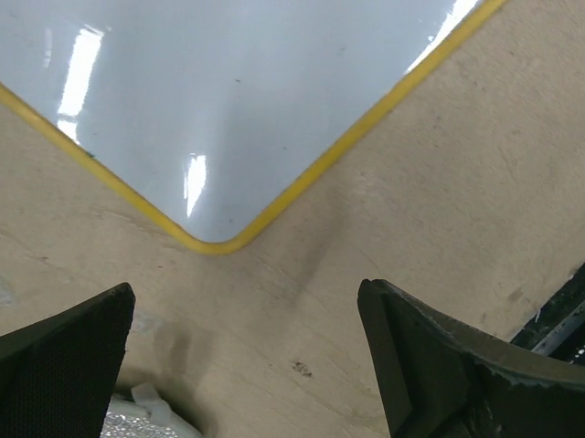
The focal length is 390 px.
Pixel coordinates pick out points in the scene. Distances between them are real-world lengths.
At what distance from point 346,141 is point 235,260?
0.073 m

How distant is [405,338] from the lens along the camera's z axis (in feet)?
0.350

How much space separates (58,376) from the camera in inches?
3.42

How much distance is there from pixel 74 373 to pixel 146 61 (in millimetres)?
108

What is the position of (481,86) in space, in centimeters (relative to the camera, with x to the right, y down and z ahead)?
(7.4, -5.2, 15.6)

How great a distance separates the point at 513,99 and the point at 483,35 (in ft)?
0.096

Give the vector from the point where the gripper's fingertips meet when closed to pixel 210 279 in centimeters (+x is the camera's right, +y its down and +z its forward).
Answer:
(-2.4, 0.3, 3.7)

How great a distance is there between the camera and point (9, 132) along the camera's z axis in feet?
0.493

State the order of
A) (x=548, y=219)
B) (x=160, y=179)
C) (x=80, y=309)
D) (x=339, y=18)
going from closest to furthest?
(x=80, y=309) < (x=339, y=18) < (x=160, y=179) < (x=548, y=219)

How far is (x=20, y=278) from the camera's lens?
0.582 feet

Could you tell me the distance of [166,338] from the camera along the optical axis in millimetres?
197

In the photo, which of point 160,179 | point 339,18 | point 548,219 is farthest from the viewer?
point 548,219

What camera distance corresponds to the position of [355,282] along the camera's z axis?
0.626 ft

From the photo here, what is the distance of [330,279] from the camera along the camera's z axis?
0.620 ft

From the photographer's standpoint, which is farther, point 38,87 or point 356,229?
point 356,229

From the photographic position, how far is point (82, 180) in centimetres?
16.0

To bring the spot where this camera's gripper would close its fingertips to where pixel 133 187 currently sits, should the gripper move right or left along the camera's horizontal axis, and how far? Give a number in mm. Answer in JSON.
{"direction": "left", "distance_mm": 52}

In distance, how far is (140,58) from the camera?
0.466 feet

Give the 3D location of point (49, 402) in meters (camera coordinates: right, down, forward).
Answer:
(-0.054, 0.041, 0.083)

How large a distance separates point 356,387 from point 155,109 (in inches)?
7.00

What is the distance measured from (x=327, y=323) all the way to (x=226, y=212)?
0.079 m

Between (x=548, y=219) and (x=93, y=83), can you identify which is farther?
(x=548, y=219)

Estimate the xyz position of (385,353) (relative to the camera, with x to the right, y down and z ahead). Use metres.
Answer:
(0.029, 0.042, 0.124)

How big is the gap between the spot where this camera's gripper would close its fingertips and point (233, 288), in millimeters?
43

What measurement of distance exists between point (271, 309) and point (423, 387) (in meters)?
0.108

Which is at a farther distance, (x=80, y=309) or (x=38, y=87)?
(x=38, y=87)

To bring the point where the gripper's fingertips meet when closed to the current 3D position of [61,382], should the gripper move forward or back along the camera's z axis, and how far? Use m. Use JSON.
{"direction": "back", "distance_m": 0.059}
